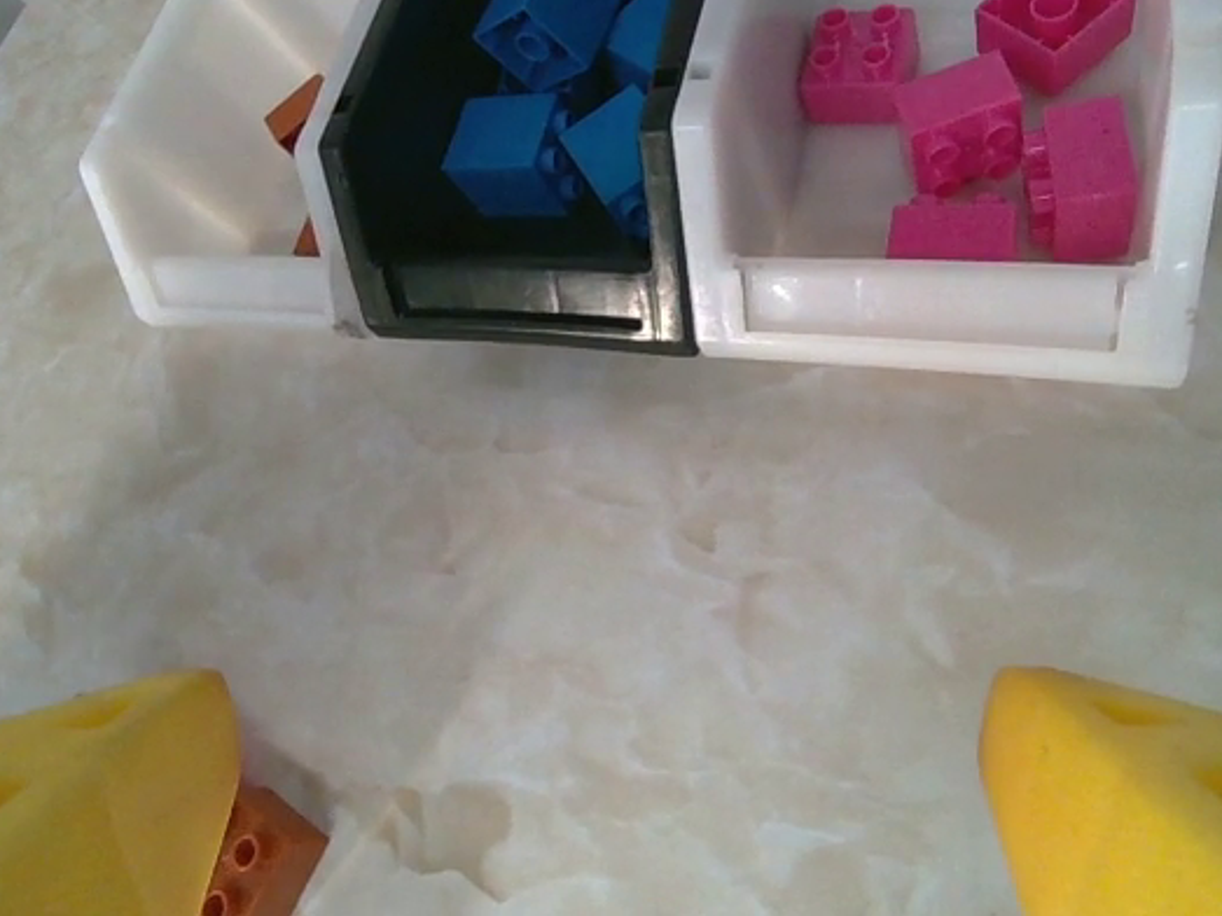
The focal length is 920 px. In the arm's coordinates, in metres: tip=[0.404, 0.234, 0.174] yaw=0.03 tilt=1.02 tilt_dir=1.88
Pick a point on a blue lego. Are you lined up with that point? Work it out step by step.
Blue lego: pixel (545, 22)
Spot straight below the gripper: (875, 813)
Offset right in the image ≈ -0.063 m
Offset up in the image ≈ 0.236 m
Image right, in the arm's axes = (cos(yaw), sin(yaw)) = (cos(0.03), sin(0.03)) = (1.000, 0.030)
Image up, in the arm's axes = (-sin(yaw), cos(yaw)) = (-0.030, 1.000)
Move = offset right × image right + offset up × image up = -0.063 × (1.000, 0.030) + 0.236 × (-0.030, 1.000) = (-0.070, 0.234) m
Goal = tip + move = (0.404, 0.234) + (-0.070, 0.234) = (0.334, 0.468) m
Length of the move = √((-0.070)² + 0.234²) = 0.244 m
Lined up (within 0.02 m)? 0.244 ≥ 0.02, so no
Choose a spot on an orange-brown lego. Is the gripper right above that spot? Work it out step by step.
Orange-brown lego: pixel (269, 849)
Spot straight below the gripper: (875, 813)
Offset right in the image ≈ -0.168 m
Offset up in the image ≈ -0.006 m
Image right, in the arm's axes = (cos(yaw), sin(yaw)) = (cos(0.03), sin(0.03)) = (1.000, 0.030)
Image up, in the arm's axes = (-sin(yaw), cos(yaw)) = (-0.030, 1.000)
Move = offset right × image right + offset up × image up = -0.168 × (1.000, 0.030) + (-0.006) × (-0.030, 1.000) = (-0.168, -0.011) m
Goal = tip + move = (0.404, 0.234) + (-0.168, -0.011) = (0.236, 0.223) m
Length of the move = √((-0.168)² + (-0.011)²) = 0.168 m
Lined up (within 0.02 m)? 0.168 ≥ 0.02, so no
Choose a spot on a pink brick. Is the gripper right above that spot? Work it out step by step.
Pink brick: pixel (1064, 10)
Spot straight below the gripper: (875, 813)
Offset right in the image ≈ 0.091 m
Offset up in the image ≈ 0.213 m
Image right, in the arm's axes = (cos(yaw), sin(yaw)) = (cos(0.03), sin(0.03)) = (1.000, 0.030)
Image up, in the arm's axes = (-sin(yaw), cos(yaw)) = (-0.030, 1.000)
Move = offset right × image right + offset up × image up = 0.091 × (1.000, 0.030) + 0.213 × (-0.030, 1.000) = (0.085, 0.216) m
Goal = tip + move = (0.404, 0.234) + (0.085, 0.216) = (0.489, 0.450) m
Length of the move = √(0.085² + 0.216²) = 0.232 m
Lined up (within 0.02 m)? 0.232 ≥ 0.02, so no
